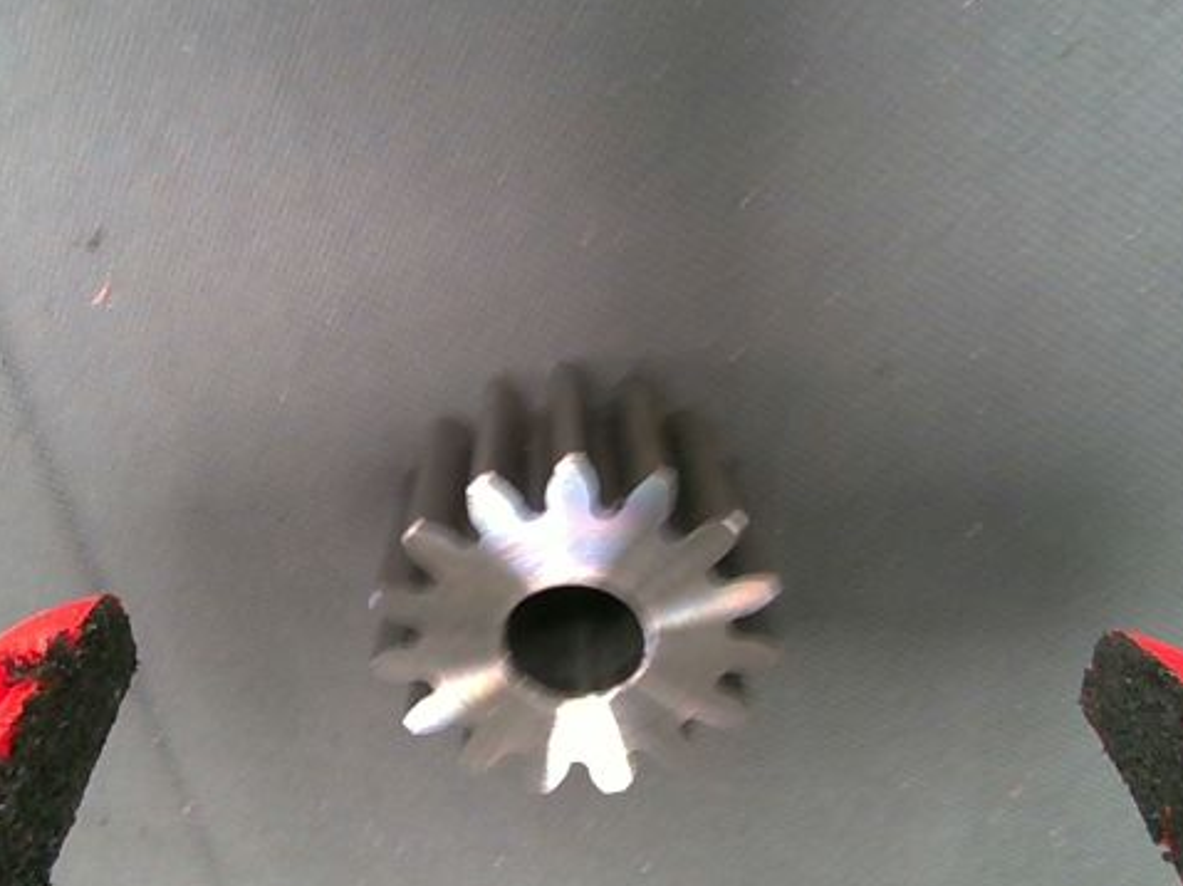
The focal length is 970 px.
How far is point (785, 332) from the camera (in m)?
0.108
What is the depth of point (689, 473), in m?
0.103
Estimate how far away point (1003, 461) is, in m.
0.115
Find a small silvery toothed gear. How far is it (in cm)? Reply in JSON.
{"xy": [538, 647], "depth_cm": 10.1}
